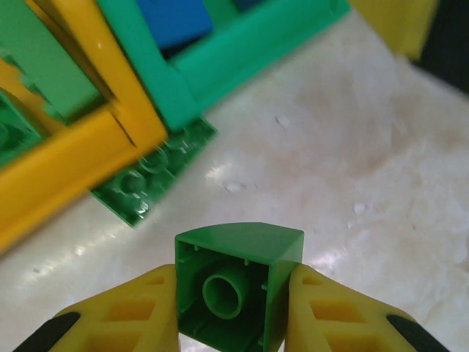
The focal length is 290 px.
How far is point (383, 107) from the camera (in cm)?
18.8
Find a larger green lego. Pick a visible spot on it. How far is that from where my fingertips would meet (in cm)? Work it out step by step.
Where the fingertips would meet: pixel (232, 283), depth ~ 9.4 cm
Larger green lego: pixel (30, 47), depth ~ 12.1 cm
Ahead = object depth - fingertip depth = 12.1 - 9.4 = 2.7 cm
Right of the fingertips ~ -8.5 cm
Down from the fingertips ~ -9.0 cm
Total distance = sqrt(ahead**2 + right**2 + down**2) = sqrt(2.7**2 + (-8.5)**2 + (-9.0)**2) = 12.7 cm
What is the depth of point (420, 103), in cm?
19.3
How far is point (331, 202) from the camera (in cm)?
18.0
